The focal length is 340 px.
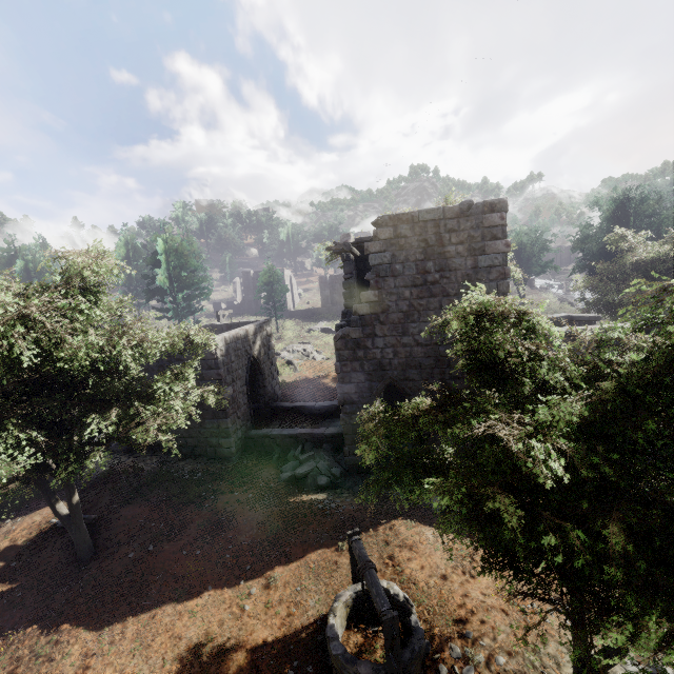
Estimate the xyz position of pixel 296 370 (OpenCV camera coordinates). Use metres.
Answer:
(-2.99, 2.44, 24.81)

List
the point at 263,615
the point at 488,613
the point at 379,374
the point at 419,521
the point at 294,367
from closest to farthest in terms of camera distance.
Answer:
1. the point at 488,613
2. the point at 263,615
3. the point at 419,521
4. the point at 379,374
5. the point at 294,367

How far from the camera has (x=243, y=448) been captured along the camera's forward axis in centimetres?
1496

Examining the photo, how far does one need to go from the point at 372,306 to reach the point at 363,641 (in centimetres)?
892

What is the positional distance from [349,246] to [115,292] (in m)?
73.5

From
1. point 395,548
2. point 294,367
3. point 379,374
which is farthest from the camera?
point 294,367

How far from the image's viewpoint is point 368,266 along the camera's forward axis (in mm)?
17125

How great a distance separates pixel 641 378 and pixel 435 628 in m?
6.69

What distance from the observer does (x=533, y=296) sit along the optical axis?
45312 millimetres

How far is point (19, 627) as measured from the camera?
7918mm

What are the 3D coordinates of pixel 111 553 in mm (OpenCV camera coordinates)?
(-6274, 6010, 9359)

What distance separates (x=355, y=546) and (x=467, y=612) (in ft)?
9.49

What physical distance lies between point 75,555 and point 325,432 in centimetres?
870

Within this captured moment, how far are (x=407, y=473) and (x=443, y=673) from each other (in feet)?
13.1

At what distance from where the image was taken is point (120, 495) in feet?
38.4

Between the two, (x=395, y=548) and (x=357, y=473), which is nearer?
(x=395, y=548)

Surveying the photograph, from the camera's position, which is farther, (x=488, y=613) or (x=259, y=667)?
(x=488, y=613)

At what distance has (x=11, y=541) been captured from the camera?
413 inches

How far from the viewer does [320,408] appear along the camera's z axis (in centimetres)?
1759

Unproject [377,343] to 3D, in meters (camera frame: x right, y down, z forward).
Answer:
(1.46, 0.25, 12.11)

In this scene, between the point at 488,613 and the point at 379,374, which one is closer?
the point at 488,613

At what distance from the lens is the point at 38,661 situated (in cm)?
698

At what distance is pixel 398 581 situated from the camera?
8344mm
